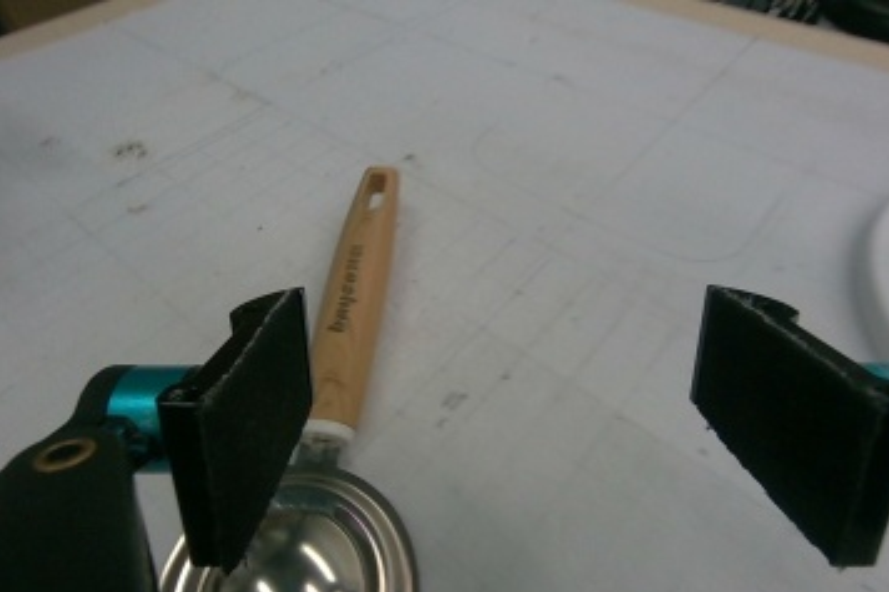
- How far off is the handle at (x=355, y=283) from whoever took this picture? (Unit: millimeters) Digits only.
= 198
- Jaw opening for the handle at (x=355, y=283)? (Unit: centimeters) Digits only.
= 2
